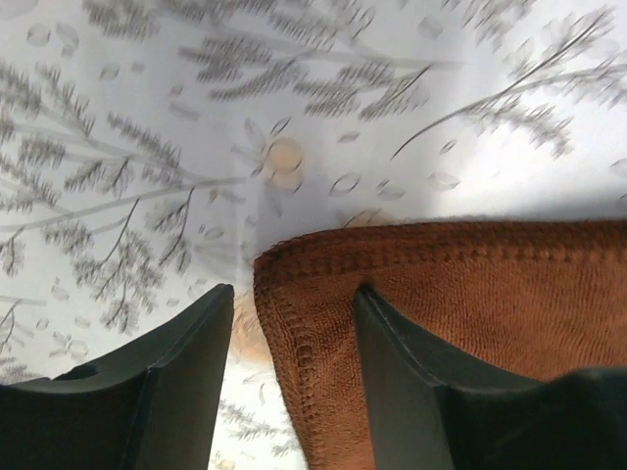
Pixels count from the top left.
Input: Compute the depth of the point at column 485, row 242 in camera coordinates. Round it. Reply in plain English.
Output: Looks like 14cm.
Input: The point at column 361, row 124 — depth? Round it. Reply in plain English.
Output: Close to 13cm.
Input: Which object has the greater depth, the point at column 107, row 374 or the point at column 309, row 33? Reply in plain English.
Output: Looks like the point at column 309, row 33.
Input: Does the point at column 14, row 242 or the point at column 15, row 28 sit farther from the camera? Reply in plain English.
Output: The farther one is the point at column 14, row 242.
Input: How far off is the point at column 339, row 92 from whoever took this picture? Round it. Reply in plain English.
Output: Somewhere near 12cm.
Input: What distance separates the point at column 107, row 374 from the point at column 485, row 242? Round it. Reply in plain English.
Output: That's roughly 12cm.
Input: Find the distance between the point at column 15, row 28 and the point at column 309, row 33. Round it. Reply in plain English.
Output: About 9cm.
